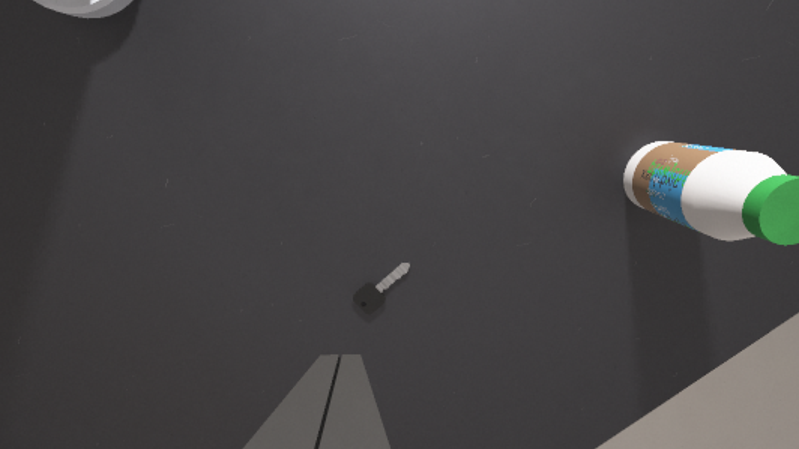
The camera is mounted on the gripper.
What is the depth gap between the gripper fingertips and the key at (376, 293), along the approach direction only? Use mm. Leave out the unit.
223
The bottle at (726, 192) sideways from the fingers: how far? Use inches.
right 6.9
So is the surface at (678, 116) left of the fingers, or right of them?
right
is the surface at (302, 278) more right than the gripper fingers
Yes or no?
no
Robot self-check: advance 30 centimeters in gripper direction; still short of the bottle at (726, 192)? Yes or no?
no
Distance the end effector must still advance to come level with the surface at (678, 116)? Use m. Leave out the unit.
0.227
